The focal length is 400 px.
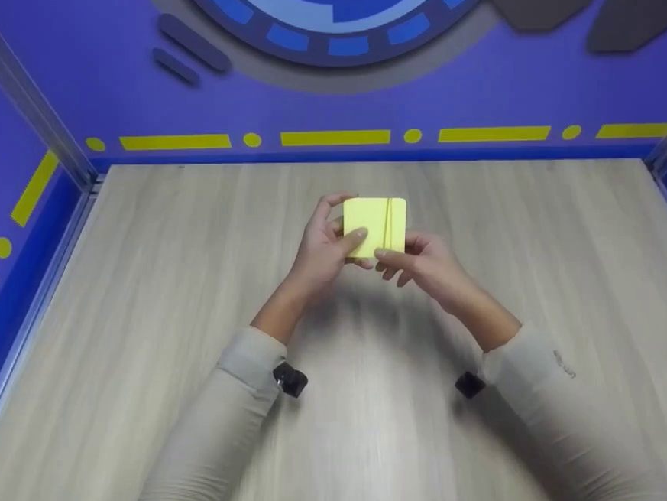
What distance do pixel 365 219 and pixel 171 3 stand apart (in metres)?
0.437

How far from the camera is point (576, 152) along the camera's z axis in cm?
82.8

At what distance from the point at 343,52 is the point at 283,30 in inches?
3.97

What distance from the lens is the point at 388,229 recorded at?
545 mm

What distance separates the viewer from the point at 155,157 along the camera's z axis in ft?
2.749

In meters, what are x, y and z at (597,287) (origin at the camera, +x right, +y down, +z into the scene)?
(0.440, 0.061, 0.668)

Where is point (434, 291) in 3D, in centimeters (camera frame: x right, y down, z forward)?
(12.3, 5.1, 49.2)

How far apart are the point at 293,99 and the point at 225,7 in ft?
0.606

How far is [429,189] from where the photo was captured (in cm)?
79.3

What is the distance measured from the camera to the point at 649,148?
2.705 feet

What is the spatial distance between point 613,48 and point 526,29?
15.7 cm

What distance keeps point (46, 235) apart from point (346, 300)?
59.0cm

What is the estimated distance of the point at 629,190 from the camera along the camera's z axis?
77.3 centimetres

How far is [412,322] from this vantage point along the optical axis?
0.638 m

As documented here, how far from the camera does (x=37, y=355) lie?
63.3 cm

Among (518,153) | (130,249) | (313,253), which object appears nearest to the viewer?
(313,253)

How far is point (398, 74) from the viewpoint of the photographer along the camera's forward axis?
27.58 inches

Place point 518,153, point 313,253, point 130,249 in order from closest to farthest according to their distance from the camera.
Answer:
point 313,253 → point 130,249 → point 518,153

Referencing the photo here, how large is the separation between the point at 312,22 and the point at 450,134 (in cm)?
34.3

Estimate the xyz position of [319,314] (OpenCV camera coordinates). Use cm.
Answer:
(-2.2, 10.3, 64.7)

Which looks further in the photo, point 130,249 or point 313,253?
point 130,249
